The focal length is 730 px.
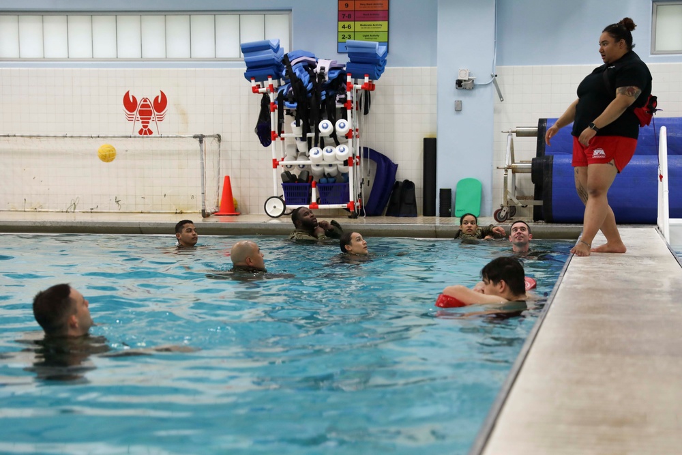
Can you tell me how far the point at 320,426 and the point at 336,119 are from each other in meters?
8.02

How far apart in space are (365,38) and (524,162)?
116 inches

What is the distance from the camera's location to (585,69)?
10383 millimetres

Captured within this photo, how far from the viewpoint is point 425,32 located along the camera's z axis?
1077 cm

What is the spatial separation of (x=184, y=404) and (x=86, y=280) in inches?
129

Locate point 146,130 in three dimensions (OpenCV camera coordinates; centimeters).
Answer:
(-303, -151, 1134)

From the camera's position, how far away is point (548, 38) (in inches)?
412

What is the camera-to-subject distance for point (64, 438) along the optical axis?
2303mm

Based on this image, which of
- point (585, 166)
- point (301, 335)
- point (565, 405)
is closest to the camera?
point (565, 405)

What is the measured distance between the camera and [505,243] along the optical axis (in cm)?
766

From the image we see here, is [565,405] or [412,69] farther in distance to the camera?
[412,69]

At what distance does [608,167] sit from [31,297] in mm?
4009

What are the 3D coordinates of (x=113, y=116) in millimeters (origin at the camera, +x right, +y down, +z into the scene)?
(-3550, -1725, 11375)

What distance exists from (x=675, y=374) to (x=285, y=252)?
5229mm

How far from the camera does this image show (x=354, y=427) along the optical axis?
2303mm

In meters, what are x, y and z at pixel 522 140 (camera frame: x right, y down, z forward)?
(2.64, -1.26, 10.62)

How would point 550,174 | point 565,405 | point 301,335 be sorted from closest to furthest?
point 565,405
point 301,335
point 550,174

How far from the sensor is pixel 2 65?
11.6 metres

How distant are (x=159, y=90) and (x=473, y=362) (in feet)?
30.6

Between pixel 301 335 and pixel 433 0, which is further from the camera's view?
pixel 433 0

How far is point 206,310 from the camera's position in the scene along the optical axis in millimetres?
4344

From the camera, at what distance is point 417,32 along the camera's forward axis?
35.4ft
